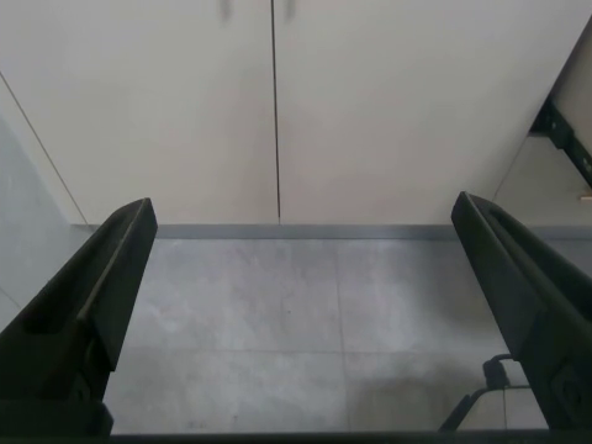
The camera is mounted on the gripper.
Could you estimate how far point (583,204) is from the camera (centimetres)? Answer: 83 cm
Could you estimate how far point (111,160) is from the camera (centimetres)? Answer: 73 cm
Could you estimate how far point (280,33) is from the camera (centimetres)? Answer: 56 cm
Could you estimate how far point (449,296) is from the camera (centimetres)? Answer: 90 cm
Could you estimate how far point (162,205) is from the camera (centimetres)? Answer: 82 cm
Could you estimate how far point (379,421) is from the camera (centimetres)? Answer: 73 cm
